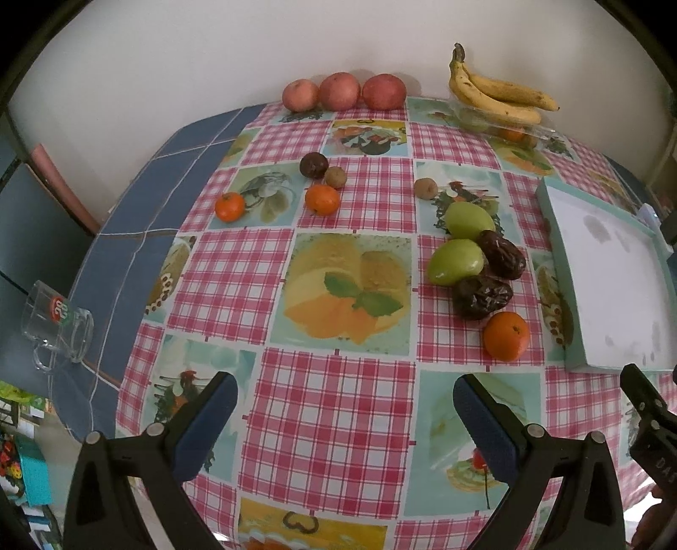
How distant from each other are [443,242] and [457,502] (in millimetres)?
228

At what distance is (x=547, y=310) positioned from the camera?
191 mm

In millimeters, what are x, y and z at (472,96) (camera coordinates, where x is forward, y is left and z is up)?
(255, -187, 290)

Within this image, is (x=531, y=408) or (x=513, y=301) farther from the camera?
(x=513, y=301)

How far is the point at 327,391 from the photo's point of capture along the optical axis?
0.606 feet

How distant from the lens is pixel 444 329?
19.7cm

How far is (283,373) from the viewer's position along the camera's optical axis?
7.66 inches

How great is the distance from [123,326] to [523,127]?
0.619 metres

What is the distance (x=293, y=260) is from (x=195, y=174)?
27.6 centimetres

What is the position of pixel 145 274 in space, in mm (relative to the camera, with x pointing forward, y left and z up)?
(260, 250, 29)

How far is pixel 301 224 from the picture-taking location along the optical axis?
25.9 centimetres

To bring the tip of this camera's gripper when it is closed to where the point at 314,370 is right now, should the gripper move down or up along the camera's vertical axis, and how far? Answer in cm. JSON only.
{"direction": "down", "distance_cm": 2.1}

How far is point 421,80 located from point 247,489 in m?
0.652

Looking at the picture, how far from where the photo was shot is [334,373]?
0.626 ft

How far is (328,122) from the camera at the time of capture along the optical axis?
13.96 inches

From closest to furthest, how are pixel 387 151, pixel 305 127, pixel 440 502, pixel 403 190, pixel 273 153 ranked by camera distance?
pixel 440 502, pixel 403 190, pixel 387 151, pixel 273 153, pixel 305 127

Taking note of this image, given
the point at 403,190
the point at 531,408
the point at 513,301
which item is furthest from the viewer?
the point at 403,190

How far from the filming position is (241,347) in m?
0.207

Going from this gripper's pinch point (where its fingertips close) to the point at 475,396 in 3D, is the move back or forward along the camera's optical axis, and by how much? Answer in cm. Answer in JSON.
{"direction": "back", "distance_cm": 4.9}

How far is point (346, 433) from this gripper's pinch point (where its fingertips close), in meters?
0.074

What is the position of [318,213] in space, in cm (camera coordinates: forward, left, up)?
(24.7, 2.4, 8.4)

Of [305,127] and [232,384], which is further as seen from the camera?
[305,127]

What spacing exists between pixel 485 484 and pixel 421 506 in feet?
0.170

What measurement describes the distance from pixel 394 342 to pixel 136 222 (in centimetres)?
42.8

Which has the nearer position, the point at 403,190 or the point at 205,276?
the point at 205,276

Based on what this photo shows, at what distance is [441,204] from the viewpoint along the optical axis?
254mm

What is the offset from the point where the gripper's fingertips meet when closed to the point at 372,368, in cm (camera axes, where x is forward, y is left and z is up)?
(5.9, -2.2, -1.8)
